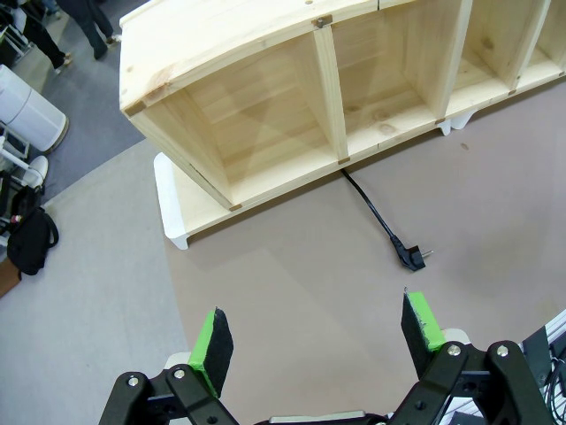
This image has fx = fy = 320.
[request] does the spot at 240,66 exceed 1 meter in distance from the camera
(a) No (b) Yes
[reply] (a) No
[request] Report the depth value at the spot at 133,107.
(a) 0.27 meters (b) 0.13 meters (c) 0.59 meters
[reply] (a) 0.27 meters
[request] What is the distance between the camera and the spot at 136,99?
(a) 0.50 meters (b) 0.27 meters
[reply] (b) 0.27 meters
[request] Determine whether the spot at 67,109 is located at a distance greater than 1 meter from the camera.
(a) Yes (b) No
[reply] (a) Yes
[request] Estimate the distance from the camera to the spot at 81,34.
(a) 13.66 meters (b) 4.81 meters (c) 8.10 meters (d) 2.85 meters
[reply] (d) 2.85 meters
